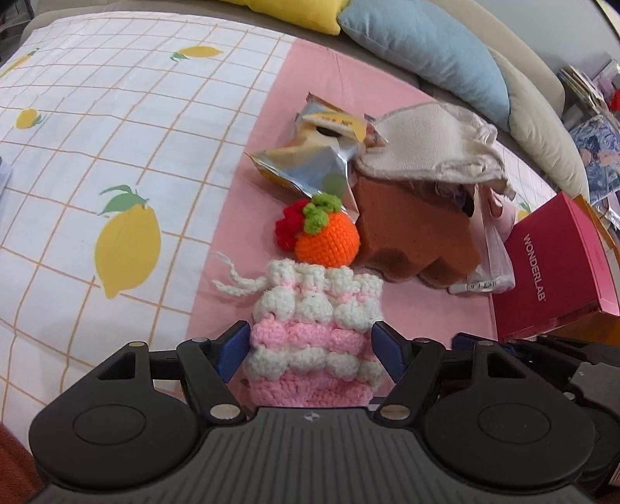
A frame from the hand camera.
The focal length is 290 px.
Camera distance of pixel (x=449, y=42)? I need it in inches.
Looks like 15.4 in.

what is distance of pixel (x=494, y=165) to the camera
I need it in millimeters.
About 188 mm.

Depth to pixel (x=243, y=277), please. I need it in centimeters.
Around 17.7 cm.

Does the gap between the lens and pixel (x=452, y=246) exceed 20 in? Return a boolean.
False

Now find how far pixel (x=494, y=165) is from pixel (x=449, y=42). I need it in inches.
16.5 in

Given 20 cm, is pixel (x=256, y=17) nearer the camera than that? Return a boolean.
False

